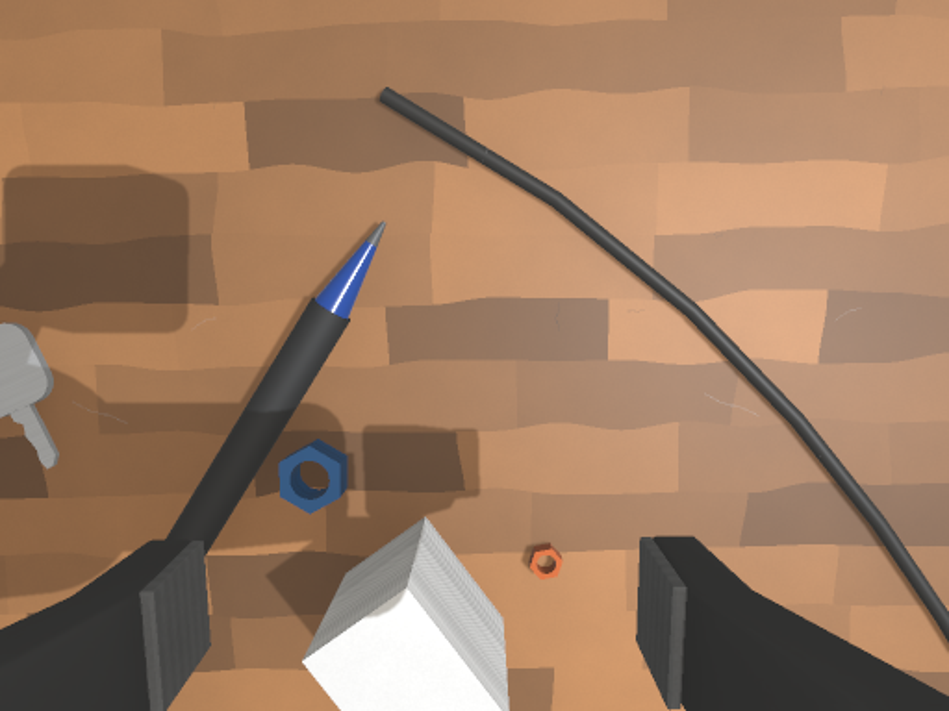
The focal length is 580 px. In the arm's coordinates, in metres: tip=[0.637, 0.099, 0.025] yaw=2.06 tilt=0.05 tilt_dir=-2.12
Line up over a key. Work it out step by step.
Key: at (26, 387)
Spot straight below the gripper: (449, 466)
Offset right in the image ≈ -0.138 m
Offset up in the image ≈ 0.027 m
Image right, in the arm's axes = (cos(yaw), sin(yaw)) = (cos(2.06), sin(2.06)) = (-0.470, 0.883)
Image up, in the arm's axes = (-sin(yaw), cos(yaw)) = (-0.883, -0.470)
Move = offset right × image right + offset up × image up = -0.138 × (-0.470, 0.883) + 0.027 × (-0.883, -0.470) = (0.041, -0.135) m
Target = tip + move = (0.637, 0.099) + (0.041, -0.135) = (0.678, -0.036) m
Distance to move = √(0.041² + (-0.135)²) = 0.141 m
Lined up already (within 0.02 m)? 0.141 ≥ 0.02, so no
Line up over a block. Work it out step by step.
Block: at (412, 634)
Spot straight below the gripper: (449, 466)
Offset right in the image ≈ -0.007 m
Offset up in the image ≈ -0.029 m
Image right, in the arm's axes = (cos(yaw), sin(yaw)) = (cos(2.06), sin(2.06)) = (-0.470, 0.883)
Image up, in the arm's axes = (-sin(yaw), cos(yaw)) = (-0.883, -0.470)
Move = offset right × image right + offset up × image up = -0.007 × (-0.470, 0.883) + (-0.029) × (-0.883, -0.470) = (0.029, 0.007) m
Target = tip + move = (0.637, 0.099) + (0.029, 0.007) = (0.666, 0.106) m
Distance to move = √(0.029² + 0.007²) = 0.030 m
Lined up already (within 0.02 m)? 0.030 ≥ 0.02, so no
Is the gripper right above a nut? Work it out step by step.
Nut: at (549, 569)
Spot straight below the gripper: (449, 466)
Offset right in the image ≈ 0.033 m
Offset up in the image ≈ -0.034 m
Image right, in the arm's axes = (cos(yaw), sin(yaw)) = (cos(2.06), sin(2.06)) = (-0.470, 0.883)
Image up, in the arm's axes = (-sin(yaw), cos(yaw)) = (-0.883, -0.470)
Move = offset right × image right + offset up × image up = 0.033 × (-0.470, 0.883) + (-0.034) × (-0.883, -0.470) = (0.015, 0.045) m
Target = tip + move = (0.637, 0.099) + (0.015, 0.045) = (0.652, 0.144) m
Distance to move = √(0.015² + 0.045²) = 0.047 m
Lined up (within 0.02 m)? 0.047 ≥ 0.02, so no
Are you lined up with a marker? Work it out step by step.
Marker: at (275, 402)
Spot straight below the gripper: (449, 466)
Offset right in the image ≈ -0.053 m
Offset up in the image ≈ 0.024 m
Image right, in the arm's axes = (cos(yaw), sin(yaw)) = (cos(2.06), sin(2.06)) = (-0.470, 0.883)
Image up, in the arm's axes = (-sin(yaw), cos(yaw)) = (-0.883, -0.470)
Move = offset right × image right + offset up × image up = -0.053 × (-0.470, 0.883) + 0.024 × (-0.883, -0.470) = (0.004, -0.058) m
Target = tip + move = (0.637, 0.099) + (0.004, -0.058) = (0.641, 0.041) m
Distance to move = √(0.004² + (-0.058)²) = 0.058 m
Lined up (within 0.02 m)? 0.058 ≥ 0.02, so no
